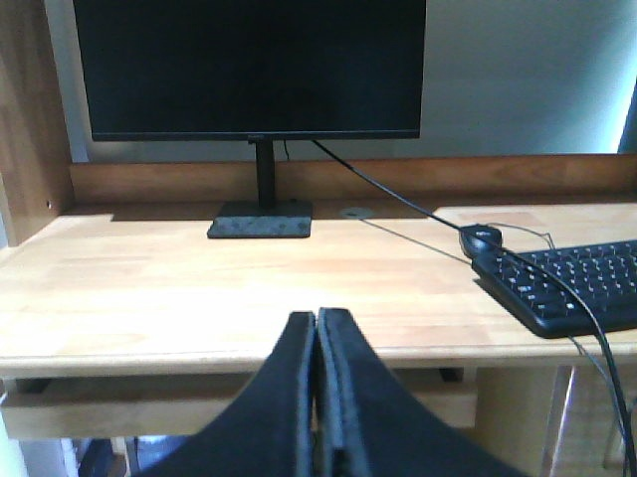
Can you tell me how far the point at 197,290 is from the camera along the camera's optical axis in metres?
0.66

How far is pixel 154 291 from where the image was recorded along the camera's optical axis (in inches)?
25.79

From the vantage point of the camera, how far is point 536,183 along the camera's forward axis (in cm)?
104.5

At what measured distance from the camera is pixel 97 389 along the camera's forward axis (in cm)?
56.0

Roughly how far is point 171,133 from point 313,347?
0.79 m

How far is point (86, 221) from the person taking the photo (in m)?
0.92

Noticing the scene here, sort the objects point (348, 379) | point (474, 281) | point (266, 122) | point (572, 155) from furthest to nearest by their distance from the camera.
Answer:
point (572, 155) > point (266, 122) > point (474, 281) > point (348, 379)

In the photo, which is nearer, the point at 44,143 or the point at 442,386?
the point at 442,386

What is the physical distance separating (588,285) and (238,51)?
1.990 ft

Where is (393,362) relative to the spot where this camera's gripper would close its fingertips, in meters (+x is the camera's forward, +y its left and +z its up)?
(0.414, -0.078, -0.122)

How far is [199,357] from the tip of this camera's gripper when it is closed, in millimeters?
440

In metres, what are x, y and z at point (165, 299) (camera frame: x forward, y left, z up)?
(0.635, 0.201, -0.100)

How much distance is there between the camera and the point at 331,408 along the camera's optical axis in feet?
0.28

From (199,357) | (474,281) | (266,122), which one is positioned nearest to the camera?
(199,357)

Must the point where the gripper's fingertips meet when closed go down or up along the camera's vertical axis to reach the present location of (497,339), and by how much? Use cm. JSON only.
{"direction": "down", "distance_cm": 10.1}

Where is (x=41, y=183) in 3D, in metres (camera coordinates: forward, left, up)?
(0.879, 0.499, 0.070)

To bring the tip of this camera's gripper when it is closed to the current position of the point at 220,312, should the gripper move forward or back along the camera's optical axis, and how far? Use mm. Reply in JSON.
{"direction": "forward", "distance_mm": 483}

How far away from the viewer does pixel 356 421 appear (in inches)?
2.81

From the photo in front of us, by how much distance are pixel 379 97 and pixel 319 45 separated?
13.0 centimetres

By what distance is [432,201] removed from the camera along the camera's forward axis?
1.01m

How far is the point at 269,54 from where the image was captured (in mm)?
793

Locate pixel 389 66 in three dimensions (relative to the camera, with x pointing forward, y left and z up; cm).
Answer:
(80.9, -11.1, 25.7)

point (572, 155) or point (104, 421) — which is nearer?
point (104, 421)

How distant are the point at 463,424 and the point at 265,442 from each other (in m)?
0.58

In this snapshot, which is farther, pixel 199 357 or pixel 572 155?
pixel 572 155

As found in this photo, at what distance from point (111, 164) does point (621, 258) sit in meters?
0.90

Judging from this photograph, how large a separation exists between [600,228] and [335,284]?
0.52m
